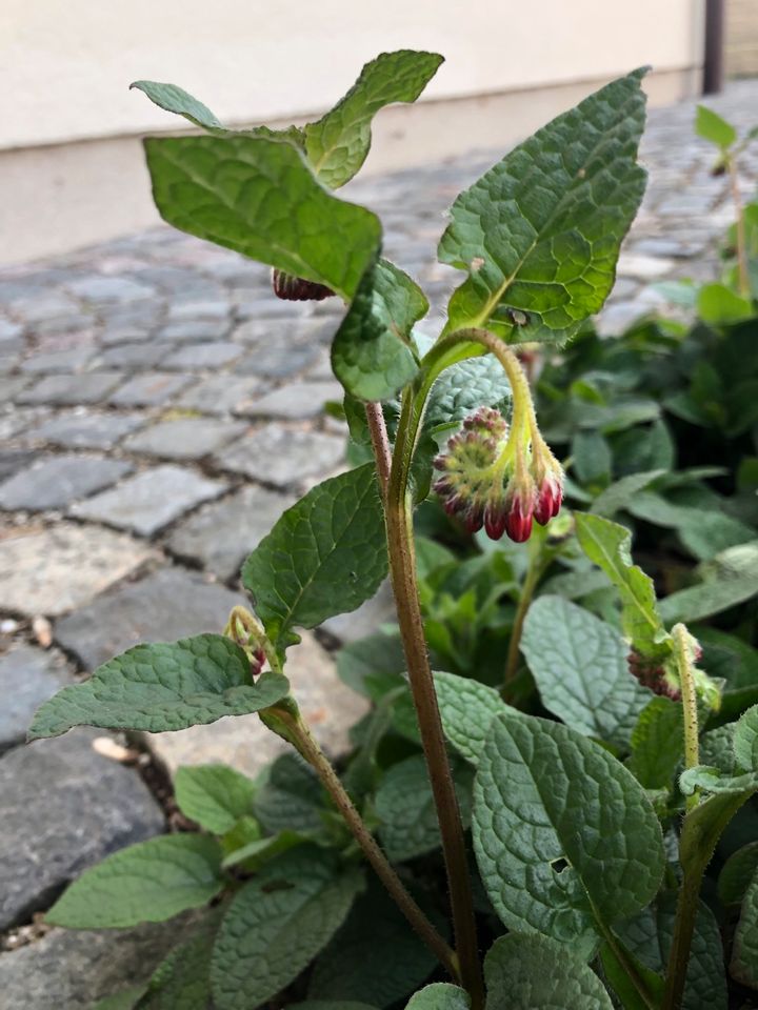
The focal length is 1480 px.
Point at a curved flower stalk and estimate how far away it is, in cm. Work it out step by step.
Position in the image: (501, 469)
Edge pixels: (497, 539), (510, 354)
Apparent size = √((510 - 497)² + (539 - 354)²) = 185 px
Real size ≈ 3.7 cm
Depth = focal length · real size / apparent size = 1480 · 3.7 / 185 = 29.6 cm
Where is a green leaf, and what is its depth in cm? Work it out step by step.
Position in the image: (551, 220)
Edge pixels: (483, 325), (643, 71)
Apparent size = √((643 - 483)² + (325 - 71)²) = 300 px
Real size ≈ 6.1 cm
Depth = focal length · real size / apparent size = 1480 · 6.1 / 300 = 30.1 cm
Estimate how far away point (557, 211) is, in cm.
29.5
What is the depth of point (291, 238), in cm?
27.2
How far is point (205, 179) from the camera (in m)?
0.26
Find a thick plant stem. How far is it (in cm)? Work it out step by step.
Position in the image: (361, 832)
Edge pixels: (275, 706), (460, 982)
Apparent size = √((460 - 275)² + (982 - 706)²) = 332 px
Real size ≈ 8.0 cm
Depth = focal length · real size / apparent size = 1480 · 8.0 / 332 = 35.7 cm
